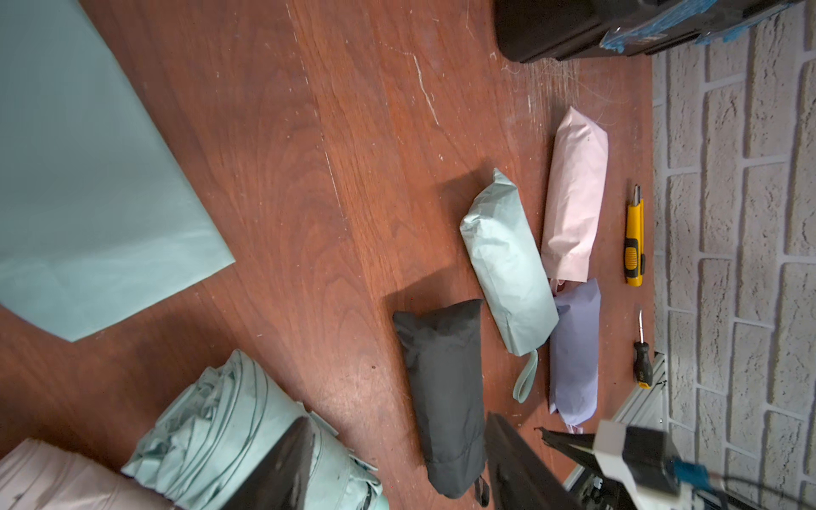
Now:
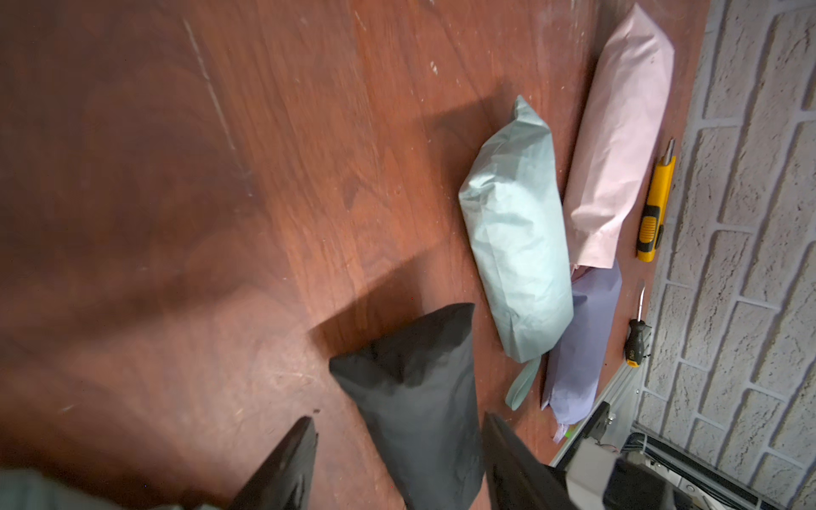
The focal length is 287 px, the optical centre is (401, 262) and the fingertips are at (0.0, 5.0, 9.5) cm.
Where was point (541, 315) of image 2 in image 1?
[528, 313]
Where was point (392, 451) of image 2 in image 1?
[424, 388]
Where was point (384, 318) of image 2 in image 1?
[416, 308]
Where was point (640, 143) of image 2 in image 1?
[590, 191]
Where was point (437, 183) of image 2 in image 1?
[446, 223]
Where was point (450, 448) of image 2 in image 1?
[465, 399]
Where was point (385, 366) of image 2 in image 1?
[425, 321]
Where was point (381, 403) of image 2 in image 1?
[423, 345]
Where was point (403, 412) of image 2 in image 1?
[437, 355]
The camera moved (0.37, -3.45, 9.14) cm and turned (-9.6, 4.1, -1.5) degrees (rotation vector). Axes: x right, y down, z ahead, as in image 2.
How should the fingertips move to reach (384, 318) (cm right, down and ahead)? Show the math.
Same point in image 1: (416, 308)
Lens distortion: small
Corrected for the turn = (416, 308) rotated by (9.6, -4.1, 1.5) degrees = (395, 260)
Parallax in y = 260 - 318 = -58 px
Pixels from centre = 260 - 262 = -2 px
Depth = (focal length * move down - pixels from centre * move ahead) / parallax = (287 * (-3.45) - (-2) * 9.14) / (-58) = (-990.15 - (-18.28)) / (-58) = -971.87 / (-58) = 16.8 cm
Right of the camera: about -1.0 cm
Down from the camera: about 3.1 cm
Offset = (right, down, depth) - fingertips = (-1.0, 3.1, 16.8) - (0.0, 5.0, 9.5) = (-1.0, -1.9, 7.3) cm
Between the fingers? no
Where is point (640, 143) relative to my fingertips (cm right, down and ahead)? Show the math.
Same point in image 1: (590, 191)
Lens distortion: small
Corrected for the turn = (590, 191) rotated by (9.6, -4.1, 1.5) degrees = (574, 147)
Parallax in x = 574 - 640 = -66 px
Pixels from centre = 574 - 401 = 173 px
Depth = (focal length * move right - pixels from centre * move ahead) / parallax = (287 * 0.37 - 173 * 9.14) / (-66) = (106.19 - 1581.22) / (-66) = -1475.03 / (-66) = 22.3 cm
Right of the camera: about 18.6 cm
Down from the camera: about -8.7 cm
Offset = (right, down, depth) - fingertips = (18.6, -8.7, 22.3) - (0.0, 5.0, 9.5) = (18.6, -13.7, 12.8) cm
Between the fingers? no
